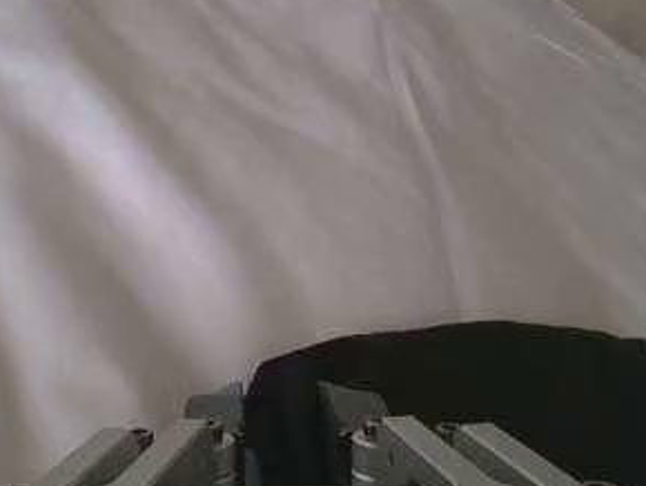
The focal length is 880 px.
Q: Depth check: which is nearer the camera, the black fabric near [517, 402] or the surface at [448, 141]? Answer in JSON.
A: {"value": "black fabric near [517, 402]"}
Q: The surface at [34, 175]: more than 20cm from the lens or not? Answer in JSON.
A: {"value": true}
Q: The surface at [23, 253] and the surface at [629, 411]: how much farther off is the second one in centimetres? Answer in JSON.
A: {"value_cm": 9.5}
